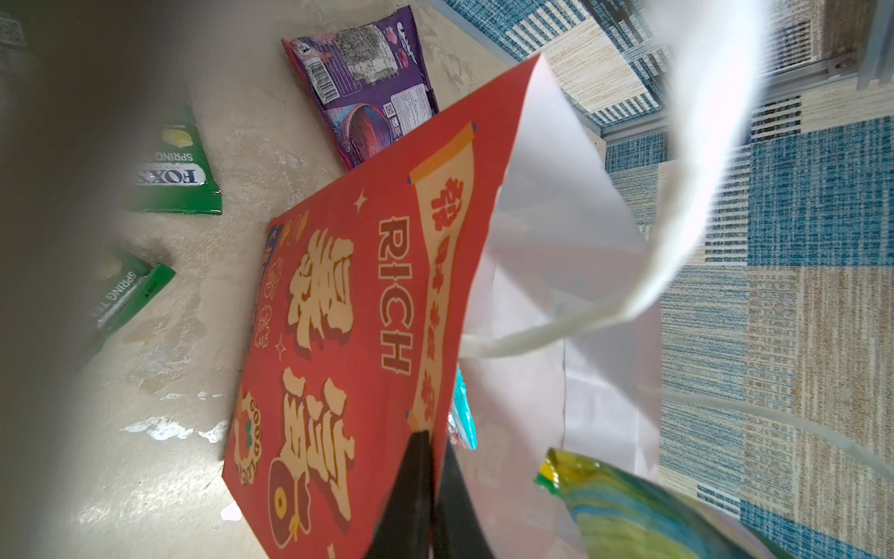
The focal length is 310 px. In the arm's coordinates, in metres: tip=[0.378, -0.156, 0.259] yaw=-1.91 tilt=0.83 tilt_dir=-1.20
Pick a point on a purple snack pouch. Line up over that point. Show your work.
Purple snack pouch: at (361, 66)
Going straight down, the gripper lands at: (253, 339)
Gap right in the picture ~ 0.084 m
Gap up in the picture ~ 0.248 m
Picture right, in the arm's axes = (cos(yaw), sin(yaw)) = (cos(-1.91), sin(-1.91)) = (-0.333, -0.943)
Picture up, in the arm's axes = (-sin(yaw), cos(yaw)) = (0.943, -0.333)
Move = gap right * picture right + gap up * picture up = 0.084 * (-0.333, -0.943) + 0.248 * (0.943, -0.333) = (0.206, -0.162) m
New position = tip + move = (0.378, -0.156) + (0.206, -0.162) = (0.584, -0.318) m
Length of the move = sqrt(0.206**2 + (-0.162)**2) = 0.262 m
Lined up before moving (within 0.02 m)? 0.262 >= 0.02, so no
